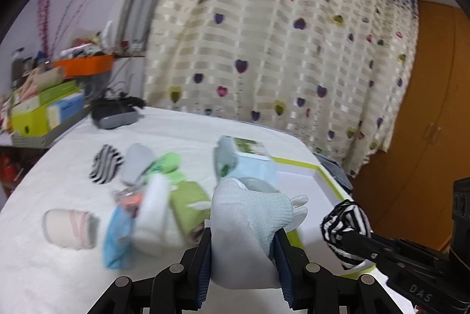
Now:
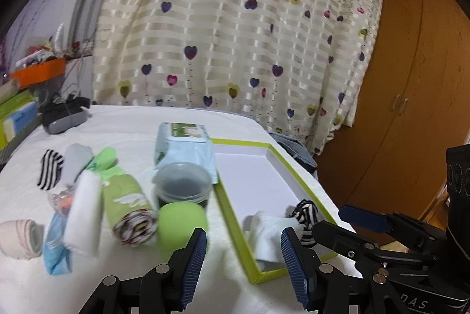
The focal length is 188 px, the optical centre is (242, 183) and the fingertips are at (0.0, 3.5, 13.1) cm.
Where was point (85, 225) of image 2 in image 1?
[155, 225]
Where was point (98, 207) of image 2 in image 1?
[165, 210]
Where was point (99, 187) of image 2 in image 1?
[168, 191]
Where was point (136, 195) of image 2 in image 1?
[210, 202]
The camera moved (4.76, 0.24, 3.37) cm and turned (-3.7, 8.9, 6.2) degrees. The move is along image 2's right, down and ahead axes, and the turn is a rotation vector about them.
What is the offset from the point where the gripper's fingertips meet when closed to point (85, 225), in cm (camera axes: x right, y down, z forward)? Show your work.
Match in image 1: (155, 225)
Lens distortion: too large to triangulate
Depth ≈ 13.9 cm
Right of the camera ≈ -16.3 cm
Down from the camera ≈ 4.3 cm
Offset = (right, down, depth) − fingertips = (-16.3, 4.3, 13.9) − (0.0, 3.5, 13.1) = (-16.3, 0.8, 0.8) cm
Between the fingers? no
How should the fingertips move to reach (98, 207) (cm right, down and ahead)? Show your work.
Match in image 1: (165, 210)
Lens distortion: too large to triangulate
Depth ≈ 17.1 cm
Right of the camera ≈ -17.0 cm
Down from the camera ≈ 2.9 cm
Offset = (right, down, depth) − fingertips = (-17.0, 2.9, 17.1) − (0.0, 3.5, 13.1) = (-17.0, -0.6, 4.0) cm
Between the fingers? no
